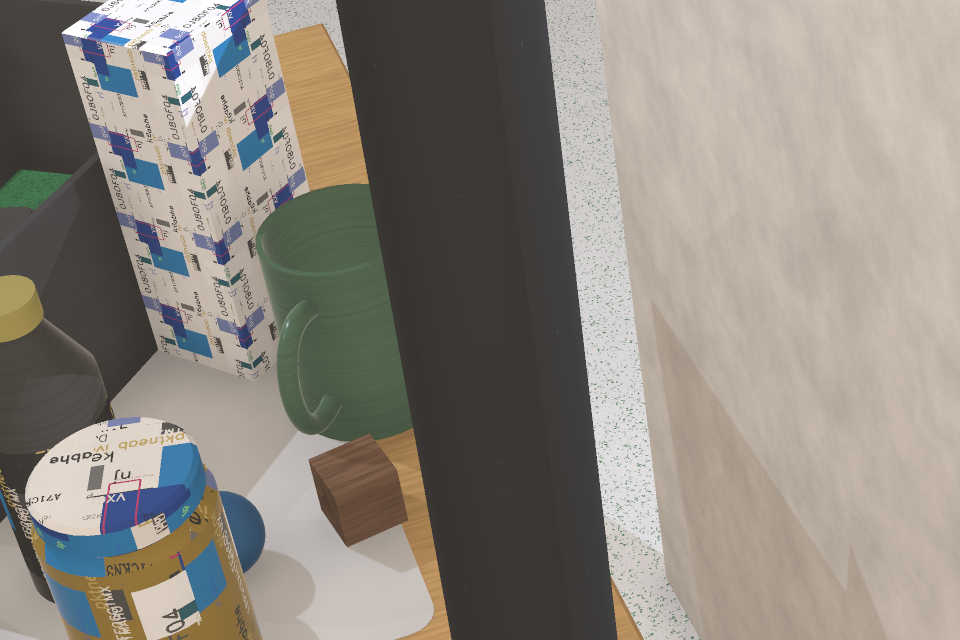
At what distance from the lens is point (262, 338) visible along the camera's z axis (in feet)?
3.249

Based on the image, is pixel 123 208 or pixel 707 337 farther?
pixel 707 337

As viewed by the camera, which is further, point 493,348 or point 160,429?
point 160,429

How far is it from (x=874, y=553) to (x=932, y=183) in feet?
1.006

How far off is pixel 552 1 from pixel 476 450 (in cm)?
221.8

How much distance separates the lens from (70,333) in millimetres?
960

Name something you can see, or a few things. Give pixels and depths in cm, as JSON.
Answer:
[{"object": "jar", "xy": [137, 537], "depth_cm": 70.9}, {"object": "mug", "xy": [333, 316], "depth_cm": 89.9}]

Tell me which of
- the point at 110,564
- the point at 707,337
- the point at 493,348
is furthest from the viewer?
the point at 707,337

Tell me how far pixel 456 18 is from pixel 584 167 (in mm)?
1894

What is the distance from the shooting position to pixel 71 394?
822 millimetres

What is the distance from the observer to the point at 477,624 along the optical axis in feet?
1.535

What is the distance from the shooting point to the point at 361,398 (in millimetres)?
928

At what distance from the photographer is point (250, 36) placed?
0.928m

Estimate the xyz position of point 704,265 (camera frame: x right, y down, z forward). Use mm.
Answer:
(149, -36, 1293)

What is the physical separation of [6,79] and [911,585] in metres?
0.605

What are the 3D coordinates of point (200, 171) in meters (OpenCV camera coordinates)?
(-0.132, -0.070, 0.920)

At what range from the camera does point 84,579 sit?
0.716 metres

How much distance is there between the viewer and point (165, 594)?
0.724 metres
